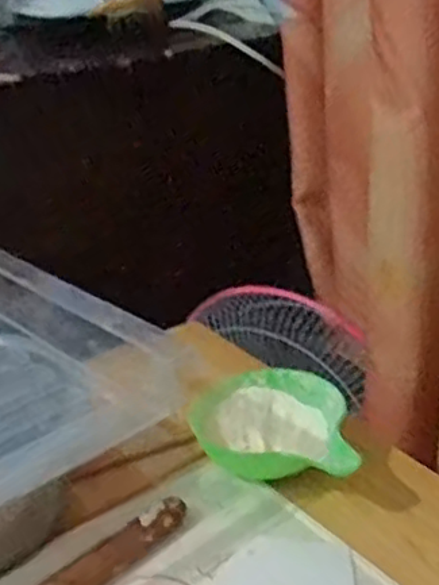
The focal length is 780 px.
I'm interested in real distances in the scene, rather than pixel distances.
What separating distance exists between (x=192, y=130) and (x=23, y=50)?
1.145 feet

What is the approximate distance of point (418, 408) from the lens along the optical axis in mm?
903

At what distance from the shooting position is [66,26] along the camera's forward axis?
129.2 cm

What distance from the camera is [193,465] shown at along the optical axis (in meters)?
0.73

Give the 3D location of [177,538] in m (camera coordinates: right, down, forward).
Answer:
(-0.037, 0.214, 0.662)

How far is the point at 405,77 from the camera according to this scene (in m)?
0.79

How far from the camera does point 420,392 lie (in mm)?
896

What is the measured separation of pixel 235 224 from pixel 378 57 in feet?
1.40

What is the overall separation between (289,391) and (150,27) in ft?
2.15

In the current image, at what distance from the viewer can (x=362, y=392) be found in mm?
978

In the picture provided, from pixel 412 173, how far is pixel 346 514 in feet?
1.15

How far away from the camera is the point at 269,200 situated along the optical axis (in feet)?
3.83

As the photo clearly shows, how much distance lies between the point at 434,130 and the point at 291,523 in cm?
39.7

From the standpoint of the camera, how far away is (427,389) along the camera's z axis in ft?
2.92

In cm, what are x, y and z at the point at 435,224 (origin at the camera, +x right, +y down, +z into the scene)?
(22.3, -6.8, 81.2)

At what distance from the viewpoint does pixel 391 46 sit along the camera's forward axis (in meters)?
0.79

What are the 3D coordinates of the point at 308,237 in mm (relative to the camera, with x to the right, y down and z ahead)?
(130, -76, 1150)

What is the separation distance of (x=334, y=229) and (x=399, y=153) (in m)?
0.27
